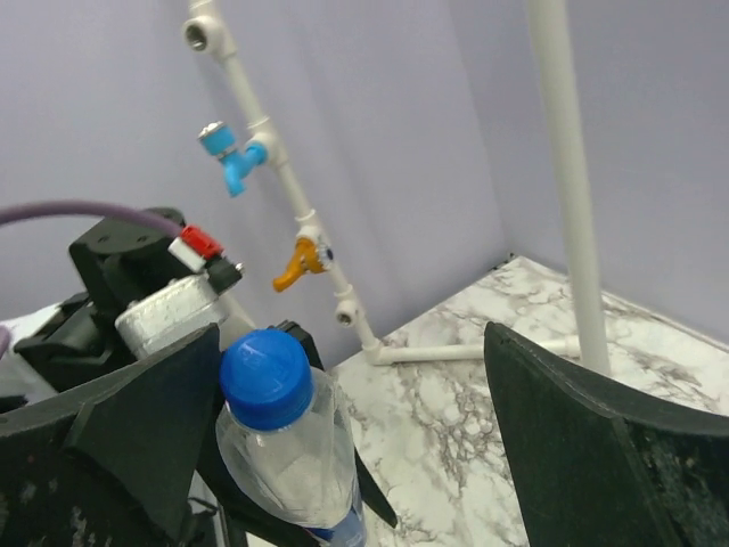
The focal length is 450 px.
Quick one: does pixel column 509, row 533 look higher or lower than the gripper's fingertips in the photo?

Lower.

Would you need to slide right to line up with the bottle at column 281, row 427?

No.

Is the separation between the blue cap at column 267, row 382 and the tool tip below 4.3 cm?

Yes.

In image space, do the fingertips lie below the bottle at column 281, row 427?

No.

